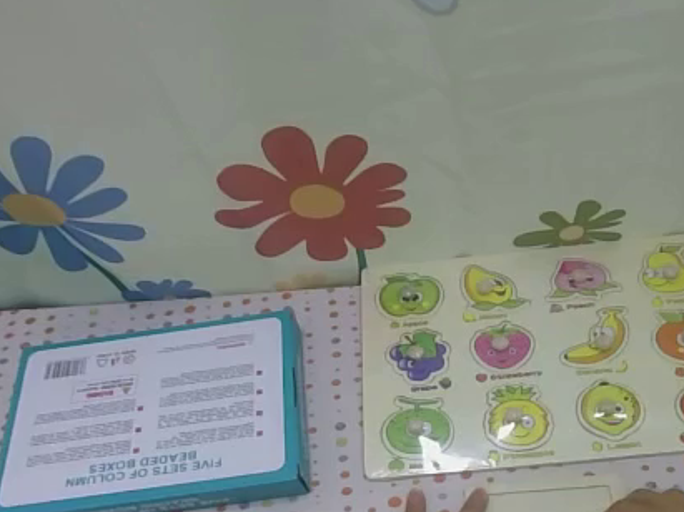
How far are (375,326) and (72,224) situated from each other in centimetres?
24.9

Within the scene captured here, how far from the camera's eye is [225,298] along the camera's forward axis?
726 mm

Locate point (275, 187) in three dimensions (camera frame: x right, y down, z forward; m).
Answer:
(-0.048, -0.055, 0.621)

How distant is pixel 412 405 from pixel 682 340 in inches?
8.49

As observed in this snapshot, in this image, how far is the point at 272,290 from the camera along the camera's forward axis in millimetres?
718

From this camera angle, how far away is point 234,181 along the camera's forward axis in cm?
61.4

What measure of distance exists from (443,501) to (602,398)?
146 mm

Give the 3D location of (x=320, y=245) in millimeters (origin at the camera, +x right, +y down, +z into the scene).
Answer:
(-17, -8, 677)

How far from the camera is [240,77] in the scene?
1.777 feet

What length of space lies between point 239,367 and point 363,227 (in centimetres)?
16.2

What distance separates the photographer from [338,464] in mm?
574

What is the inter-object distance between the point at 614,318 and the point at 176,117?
359mm

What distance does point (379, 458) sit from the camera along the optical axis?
56.6cm

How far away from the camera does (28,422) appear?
2.027ft

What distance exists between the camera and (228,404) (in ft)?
1.945

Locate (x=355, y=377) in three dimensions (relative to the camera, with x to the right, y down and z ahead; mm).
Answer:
(10, 107, 628)

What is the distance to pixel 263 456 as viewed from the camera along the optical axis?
0.556 m
